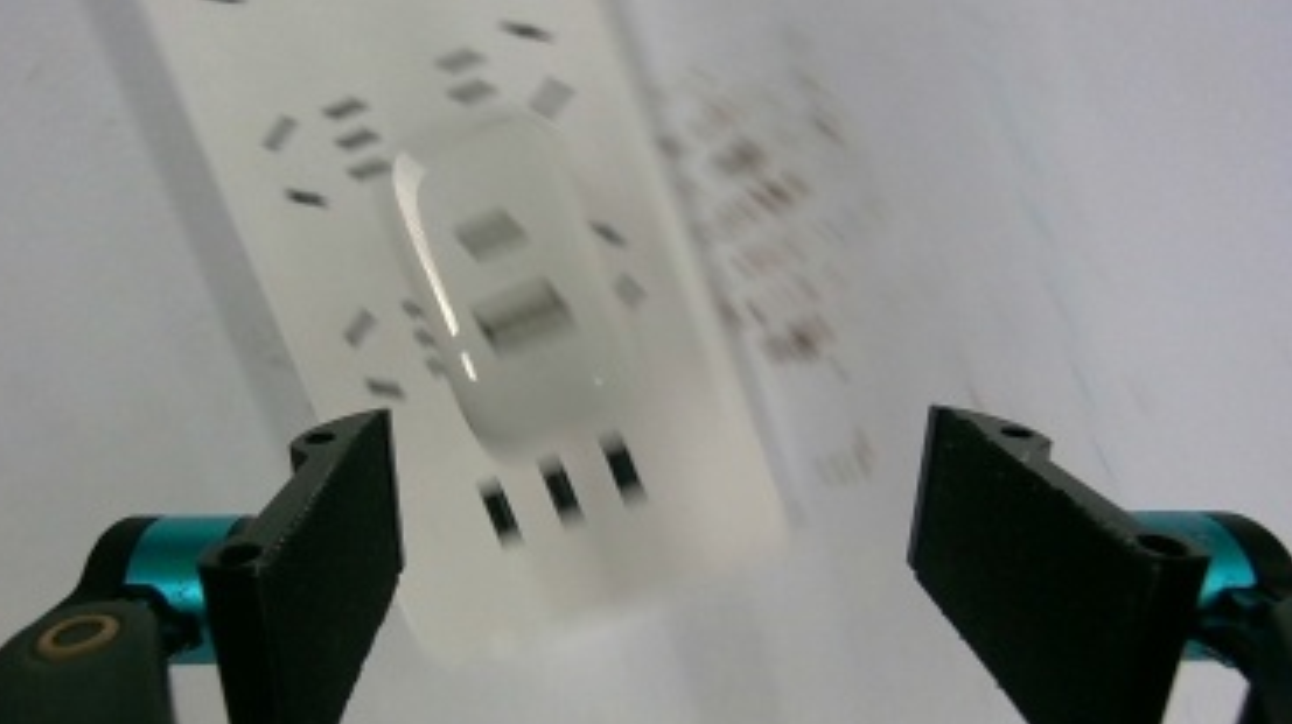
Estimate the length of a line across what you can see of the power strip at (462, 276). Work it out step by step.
Physical size ≈ 8.5 cm
Endpoints: (284, 340), (673, 202)
Size in pixels = √((673 − 284)² + (340 − 202)²) = 413 px
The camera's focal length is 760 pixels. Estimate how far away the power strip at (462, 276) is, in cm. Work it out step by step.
Distance = focal length × physical size ÷ size in pixels = 760 × 8.5 ÷ 413 = 15.6 cm
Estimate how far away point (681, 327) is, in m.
0.156
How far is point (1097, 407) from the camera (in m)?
0.184
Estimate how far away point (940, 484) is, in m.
0.102
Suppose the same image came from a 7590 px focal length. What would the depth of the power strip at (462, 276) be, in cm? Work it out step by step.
Distance = focal length × physical size ÷ size in pixels = 7590 × 8.5 ÷ 413 = 156.2 cm
